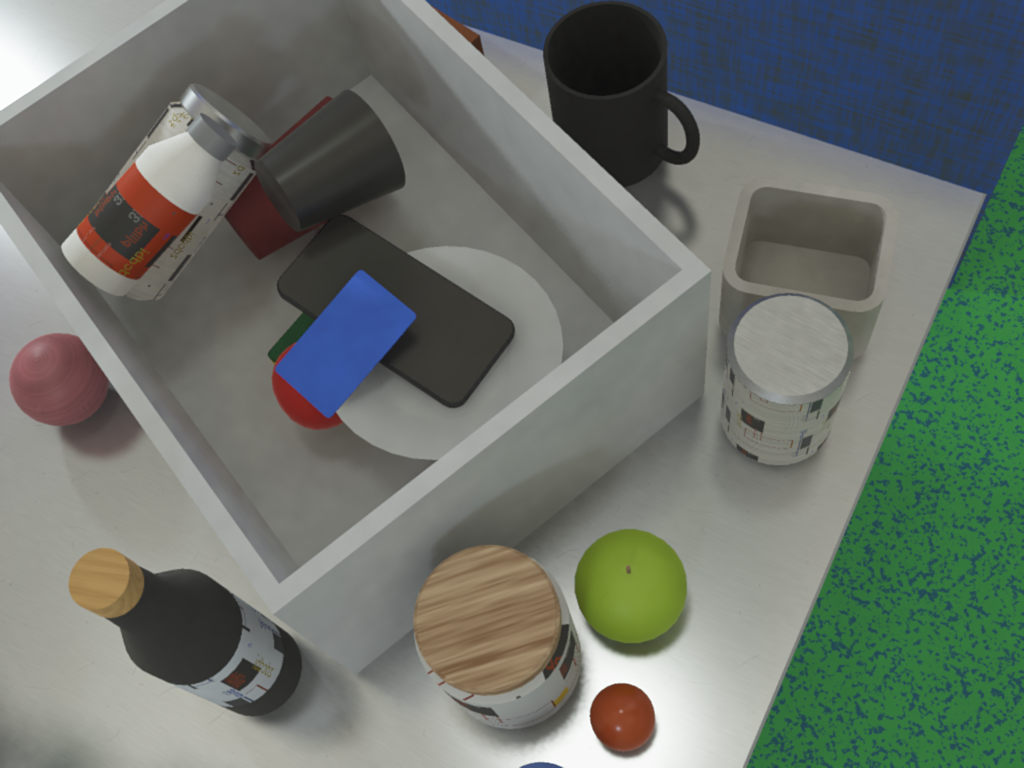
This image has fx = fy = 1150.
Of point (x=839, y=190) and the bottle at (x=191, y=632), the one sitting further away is point (x=839, y=190).
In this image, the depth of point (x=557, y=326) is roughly 744 millimetres.
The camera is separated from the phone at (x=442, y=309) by 753 millimetres.
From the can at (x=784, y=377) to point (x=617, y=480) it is 152 millimetres.
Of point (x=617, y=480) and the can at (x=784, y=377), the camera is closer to the can at (x=784, y=377).
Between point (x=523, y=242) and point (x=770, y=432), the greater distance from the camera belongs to point (x=523, y=242).
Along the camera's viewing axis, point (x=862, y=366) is 789 millimetres out.
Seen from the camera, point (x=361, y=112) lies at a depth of 742 millimetres.
